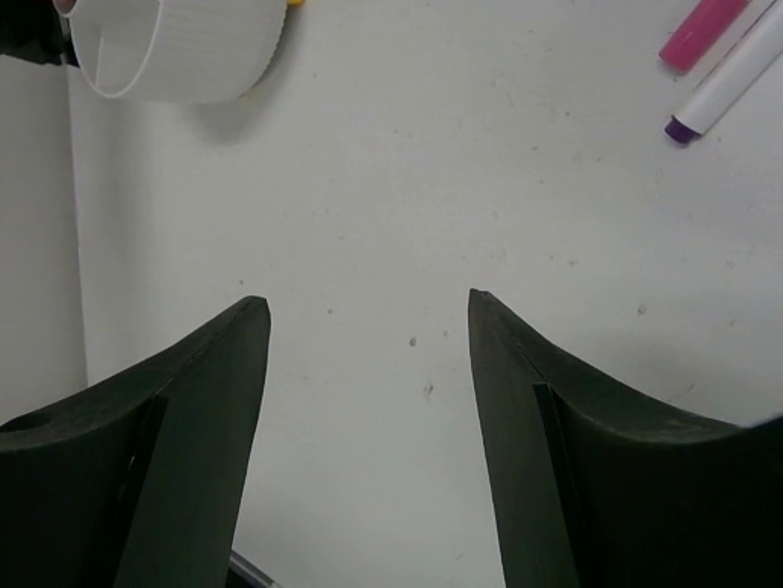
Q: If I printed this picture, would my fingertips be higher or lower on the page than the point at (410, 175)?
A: lower
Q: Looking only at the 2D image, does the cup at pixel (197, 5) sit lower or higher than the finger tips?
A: higher
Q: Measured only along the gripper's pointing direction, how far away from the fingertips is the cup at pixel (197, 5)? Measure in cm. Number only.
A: 21.7
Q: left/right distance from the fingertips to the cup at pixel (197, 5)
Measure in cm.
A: left 9.7
